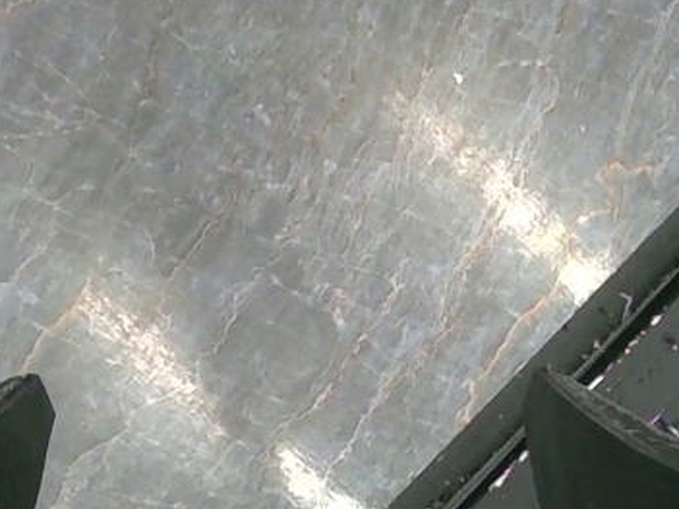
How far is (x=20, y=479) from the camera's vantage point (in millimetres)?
129

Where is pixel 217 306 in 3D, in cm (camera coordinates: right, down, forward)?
(-5.8, 2.5, 39.4)

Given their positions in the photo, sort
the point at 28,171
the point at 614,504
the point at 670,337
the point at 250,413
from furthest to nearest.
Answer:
the point at 670,337
the point at 250,413
the point at 28,171
the point at 614,504

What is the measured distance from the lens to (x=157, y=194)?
38.5 centimetres

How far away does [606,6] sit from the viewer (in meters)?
0.41

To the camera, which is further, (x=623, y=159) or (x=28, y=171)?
(x=623, y=159)

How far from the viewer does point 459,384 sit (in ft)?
1.37

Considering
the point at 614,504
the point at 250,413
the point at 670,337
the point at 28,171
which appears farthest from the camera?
the point at 670,337

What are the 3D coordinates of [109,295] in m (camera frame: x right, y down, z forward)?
(-0.108, 0.019, 0.386)

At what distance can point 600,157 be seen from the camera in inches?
16.45

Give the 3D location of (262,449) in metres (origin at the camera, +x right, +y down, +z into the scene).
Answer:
(-0.038, 0.096, 0.404)

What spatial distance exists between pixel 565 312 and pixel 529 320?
19mm

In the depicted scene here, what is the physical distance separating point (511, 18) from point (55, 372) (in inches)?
10.75

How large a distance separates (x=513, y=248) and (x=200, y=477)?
0.621 feet

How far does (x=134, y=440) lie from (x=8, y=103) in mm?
167

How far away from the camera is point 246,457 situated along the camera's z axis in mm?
403

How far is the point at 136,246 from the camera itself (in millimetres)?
386

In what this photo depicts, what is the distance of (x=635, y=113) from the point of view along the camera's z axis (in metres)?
0.42

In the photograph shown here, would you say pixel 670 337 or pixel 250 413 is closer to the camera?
pixel 250 413

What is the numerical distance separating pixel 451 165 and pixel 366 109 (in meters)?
0.05

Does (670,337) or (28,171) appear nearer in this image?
(28,171)

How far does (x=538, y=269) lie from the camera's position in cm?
41.8

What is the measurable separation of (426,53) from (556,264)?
0.12m
